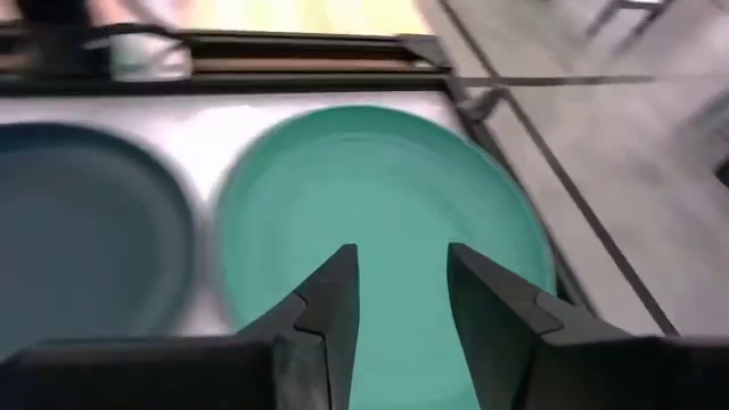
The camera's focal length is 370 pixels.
Question: How far in front of the end effector tip, along its axis, is the black plate at (80, 239) (inches)?
Answer: about 4.6 inches

Question: For this frame, decide whether the end effector is aligned with the large teal plate at (387, 194) to within 0.8 inches.
Answer: no

Question: Is the black plate at (80, 239) left or right of the robot hand?
Answer: left

Question: Advance the TCP 4.1 inches along its approach direction: would it remain short of the large teal plate at (387, 194)?
Answer: yes

